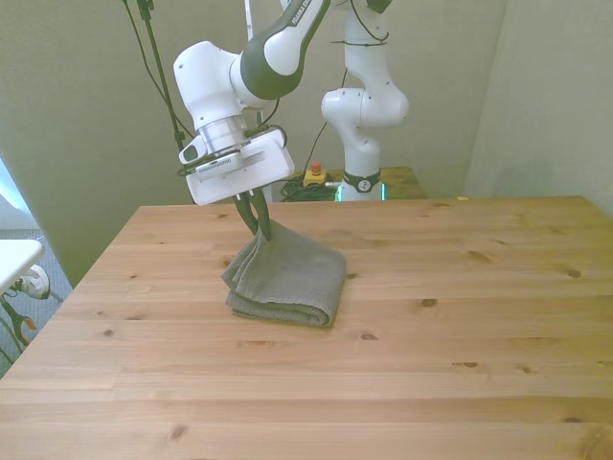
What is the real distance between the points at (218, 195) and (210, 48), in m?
0.24
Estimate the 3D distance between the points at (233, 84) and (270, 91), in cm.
8.9
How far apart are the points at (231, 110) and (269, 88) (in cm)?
8.2
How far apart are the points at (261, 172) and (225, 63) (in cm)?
19.6
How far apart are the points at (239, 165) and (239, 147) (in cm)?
3.2
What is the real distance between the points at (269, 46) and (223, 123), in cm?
14.0
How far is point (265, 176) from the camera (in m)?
0.65
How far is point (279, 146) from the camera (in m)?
0.64
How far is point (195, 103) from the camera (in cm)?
62.0
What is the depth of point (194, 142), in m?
0.65
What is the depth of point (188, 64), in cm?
60.5
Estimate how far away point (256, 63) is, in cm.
57.5
